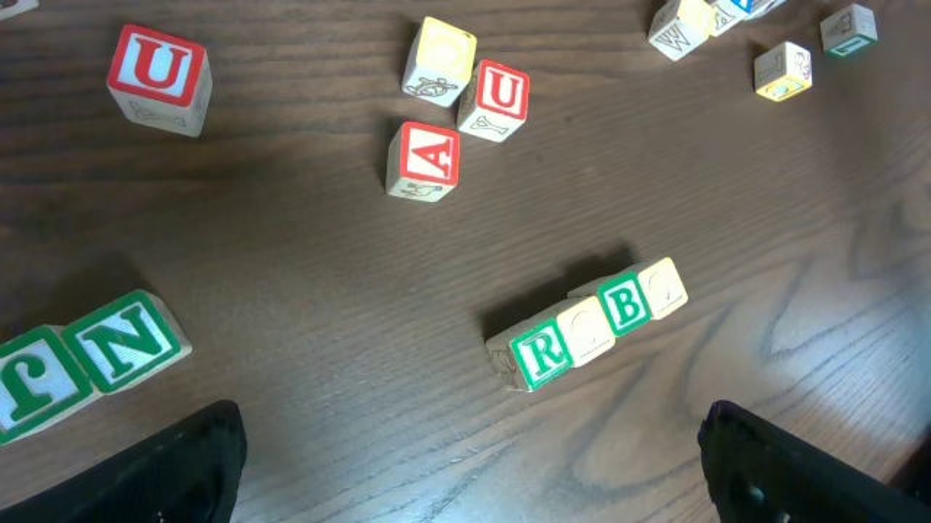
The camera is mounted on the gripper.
If someone wants to set a spoon beside the yellow cube seen at (783,66) on the side opposite the gripper, which side, left or right, in the camera's view should they use?
(A) right
(B) left
=> A
After mirroring the image left-to-right, which would appear higher, the green-faced cube seen at (127,340) or the yellow cube seen at (783,66)?
(A) the yellow cube
(B) the green-faced cube
=> A
If the hand sits mid-frame, which side of it, left or right, has less room to spare because of the yellow cube seen at (783,66)?
(A) left
(B) right
=> B
If the green-faced cube seen at (127,340) were shoved to the right across the picture, would it head toward the edge or the middle?
(A) the middle
(B) the edge
=> A
With x increasing rightward, is the step dx from the green-faced cube seen at (127,340) to the image centre positive?
(A) no
(B) yes
=> B
